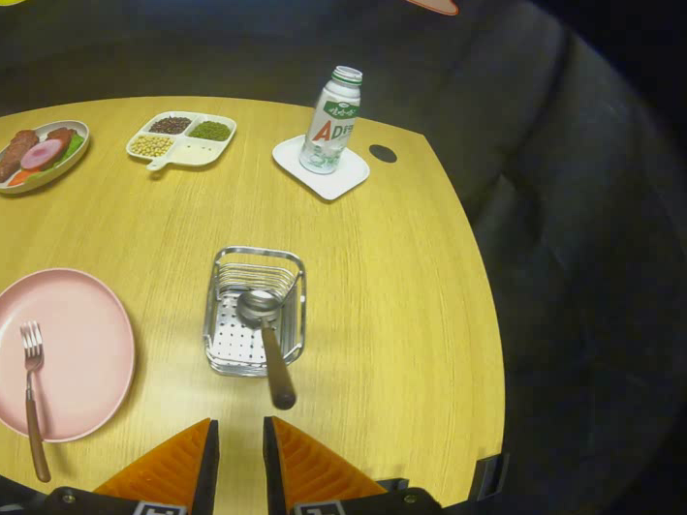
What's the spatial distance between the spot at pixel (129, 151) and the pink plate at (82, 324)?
34cm.
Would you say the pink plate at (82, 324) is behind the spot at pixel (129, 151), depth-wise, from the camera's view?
No.
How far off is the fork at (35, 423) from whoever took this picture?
14cm.
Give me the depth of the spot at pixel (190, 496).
6cm.
